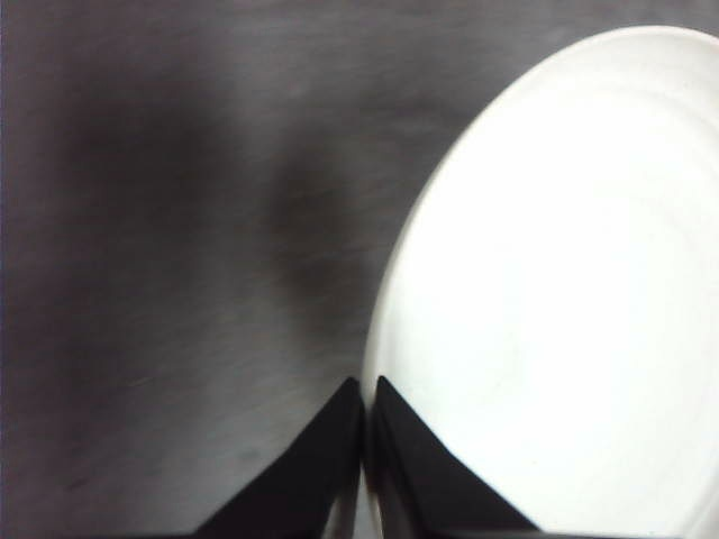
How far back from the lens is the surface at (x=434, y=101) in cm? A rough figure will do.
33 centimetres
Can you see whether the surface at (x=356, y=374) or the surface at (x=475, y=255) is farther from the camera?
the surface at (x=356, y=374)
Which of the two, the surface at (x=152, y=219) or the surface at (x=394, y=462), is further from the camera?
the surface at (x=152, y=219)
Quick one: depth of the surface at (x=238, y=108) in cm? A rough figure will do.
28 centimetres
If you stretched a string from the surface at (x=394, y=462) straight to the surface at (x=140, y=503), how long would it be in cm? A rough figure will do.
19 centimetres
